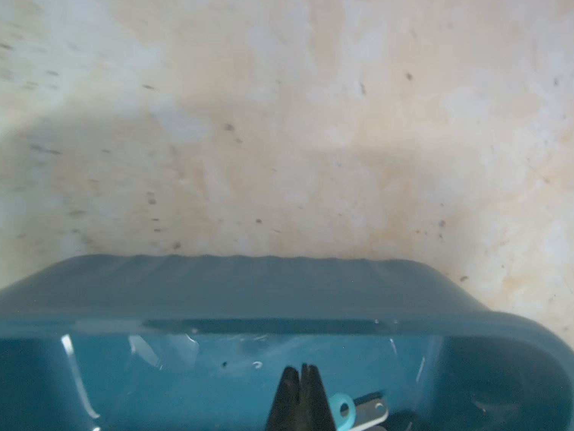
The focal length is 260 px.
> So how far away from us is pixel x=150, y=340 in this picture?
0.139 m
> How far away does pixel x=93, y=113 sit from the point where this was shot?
0.113 m
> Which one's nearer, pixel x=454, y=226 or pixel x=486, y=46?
pixel x=486, y=46
